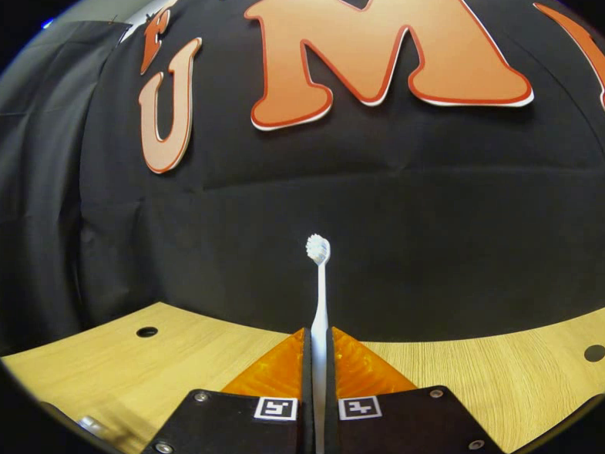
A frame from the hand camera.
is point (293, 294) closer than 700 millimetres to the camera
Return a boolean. true
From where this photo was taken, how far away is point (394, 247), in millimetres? 292 millimetres, roughly.
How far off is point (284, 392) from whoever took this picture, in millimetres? 75 millimetres, roughly.
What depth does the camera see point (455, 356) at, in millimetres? The depth is 272 millimetres.
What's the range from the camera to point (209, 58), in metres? Maybe 0.323 metres.
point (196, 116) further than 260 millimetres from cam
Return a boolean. true
